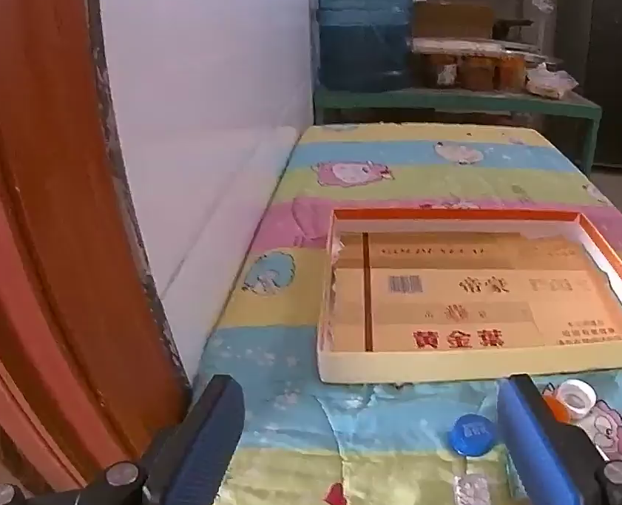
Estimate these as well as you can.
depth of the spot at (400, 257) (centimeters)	46.6
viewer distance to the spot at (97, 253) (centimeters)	23.6
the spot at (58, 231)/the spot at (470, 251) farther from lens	spot at (470, 251)
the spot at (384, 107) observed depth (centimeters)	114.3
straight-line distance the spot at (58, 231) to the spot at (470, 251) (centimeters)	39.8
